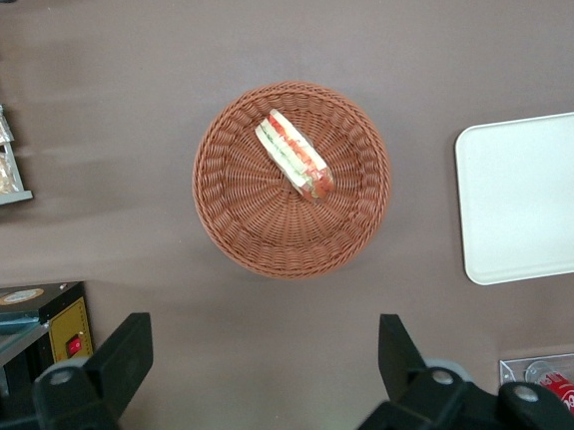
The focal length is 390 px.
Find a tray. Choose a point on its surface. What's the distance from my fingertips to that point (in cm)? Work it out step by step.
Where the fingertips would meet: at (268, 319), depth ≈ 16.3 cm
Tray: at (535, 196), depth ≈ 63.5 cm
Ahead = object depth − fingertip depth = 63.5 − 16.3 = 47.2 cm
Right of the fingertips ≈ 40.5 cm
Down from the fingertips ≈ -5.2 cm
Straight-line distance = √(ahead² + right² + down²) = √(47.2² + 40.5² + (-5.2)²) = 62.4 cm
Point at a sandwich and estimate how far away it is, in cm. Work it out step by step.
Location: (295, 155)
Edges: (279, 167), (310, 143)
Size in pixels = √((310 − 279)² + (167 − 143)²) = 39 px
Actual size ≈ 5.2 cm
Distance = focal length × actual size / size in pixels = 390 × 5.2 / 39 = 52.0 cm
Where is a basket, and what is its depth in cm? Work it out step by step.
Location: (229, 221)
Edges: (192, 180), (389, 180)
Size in pixels = 389 − 192 = 197 px
Actual size ≈ 29.1 cm
Distance = focal length × actual size / size in pixels = 390 × 29.1 / 197 = 57.6 cm
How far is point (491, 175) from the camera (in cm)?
62.9
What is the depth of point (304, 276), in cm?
59.2
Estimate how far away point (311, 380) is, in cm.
67.2
